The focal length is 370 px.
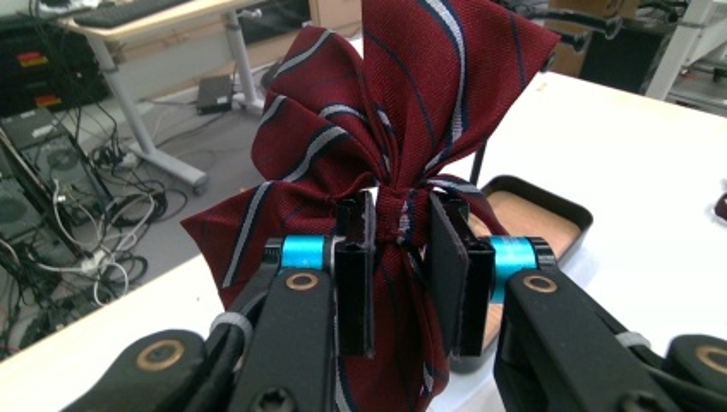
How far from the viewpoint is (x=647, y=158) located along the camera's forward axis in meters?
0.446

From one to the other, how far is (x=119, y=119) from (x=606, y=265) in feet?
7.938

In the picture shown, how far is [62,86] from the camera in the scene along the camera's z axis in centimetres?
209.5

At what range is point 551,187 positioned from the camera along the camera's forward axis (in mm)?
412

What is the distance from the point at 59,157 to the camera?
1.257 meters

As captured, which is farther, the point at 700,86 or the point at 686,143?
the point at 700,86

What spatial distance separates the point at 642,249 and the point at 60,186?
1615 millimetres

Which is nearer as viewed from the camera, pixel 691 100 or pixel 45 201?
pixel 45 201

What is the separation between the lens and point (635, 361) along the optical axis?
4.9 cm

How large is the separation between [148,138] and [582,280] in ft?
5.757

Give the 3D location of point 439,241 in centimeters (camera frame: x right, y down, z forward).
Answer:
(1.8, 0.8, 8.6)

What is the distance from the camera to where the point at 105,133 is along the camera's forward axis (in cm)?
192.1

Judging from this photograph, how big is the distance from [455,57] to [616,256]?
32.9 cm

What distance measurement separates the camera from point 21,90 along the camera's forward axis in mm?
2007

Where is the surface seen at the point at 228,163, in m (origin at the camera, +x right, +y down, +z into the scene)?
(-0.608, -0.189, 1.673)

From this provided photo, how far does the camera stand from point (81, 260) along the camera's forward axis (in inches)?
48.00

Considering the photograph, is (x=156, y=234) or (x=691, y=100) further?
(x=691, y=100)

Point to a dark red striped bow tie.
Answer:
(403, 129)
